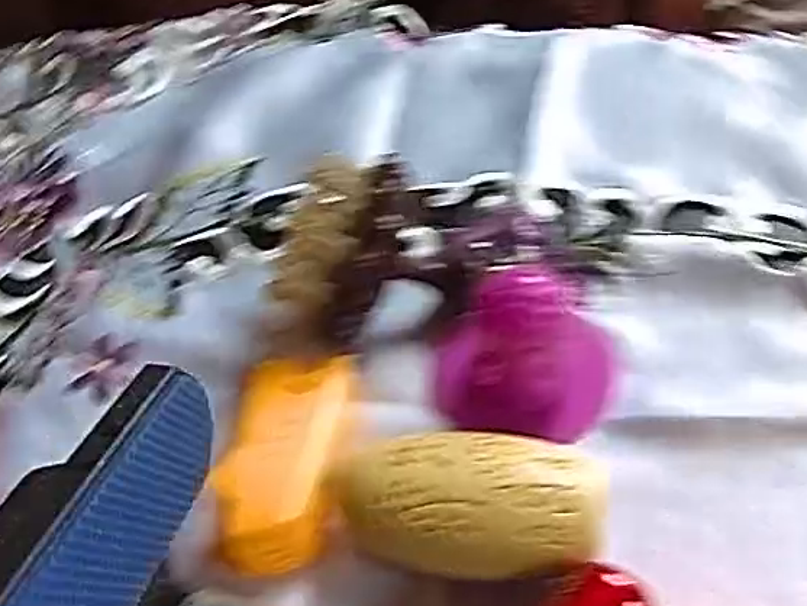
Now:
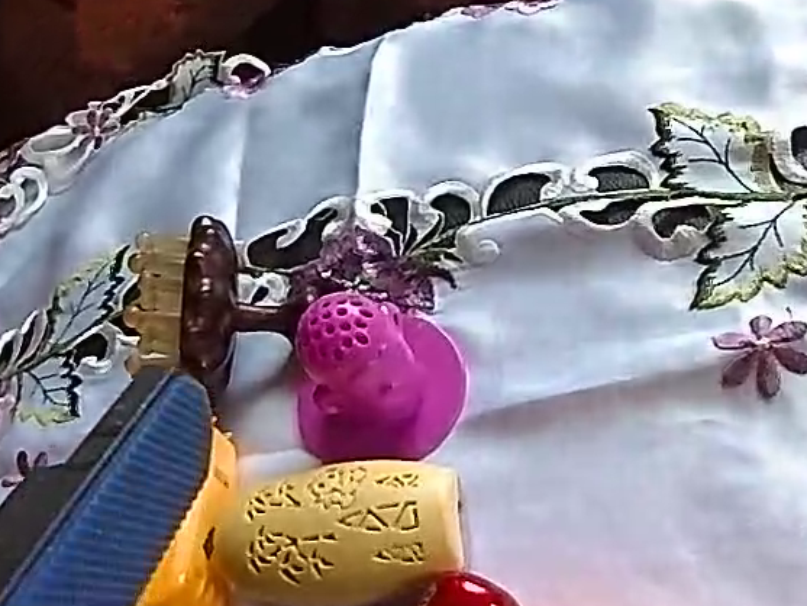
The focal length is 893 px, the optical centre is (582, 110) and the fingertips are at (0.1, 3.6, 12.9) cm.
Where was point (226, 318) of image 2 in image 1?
[394, 259]
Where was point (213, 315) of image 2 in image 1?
[387, 253]
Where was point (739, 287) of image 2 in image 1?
out of view
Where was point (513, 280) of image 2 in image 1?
[673, 298]
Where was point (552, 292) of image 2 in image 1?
[711, 319]
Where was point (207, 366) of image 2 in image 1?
[359, 305]
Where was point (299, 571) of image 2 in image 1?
[429, 532]
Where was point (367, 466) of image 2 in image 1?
[513, 441]
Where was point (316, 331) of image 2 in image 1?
[503, 297]
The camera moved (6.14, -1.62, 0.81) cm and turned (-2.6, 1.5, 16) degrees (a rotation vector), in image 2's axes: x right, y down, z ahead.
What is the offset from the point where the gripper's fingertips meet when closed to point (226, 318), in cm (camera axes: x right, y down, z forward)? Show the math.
Match in image 1: (394, 259)
Lens distortion: too large to triangulate
Depth ≈ 26.1 cm
Right of the camera ≈ -11.3 cm
Down from the camera ≈ 6.6 cm
Offset = (right, down, depth) - fingertips = (-11.3, 6.6, 26.1) - (0.1, 3.6, 12.9) = (-11.4, 3.0, 13.2) cm
Would the fingertips close on that exact spot? no
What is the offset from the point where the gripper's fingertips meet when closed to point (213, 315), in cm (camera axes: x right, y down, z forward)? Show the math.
Match in image 1: (387, 253)
Lens distortion: too large to triangulate
Depth ≈ 25.6 cm
Right of the camera ≈ -11.5 cm
Down from the camera ≈ 6.4 cm
Offset = (right, down, depth) - fingertips = (-11.5, 6.4, 25.6) - (0.1, 3.6, 12.9) = (-11.6, 2.8, 12.7) cm
Would the fingertips close on that exact spot? no
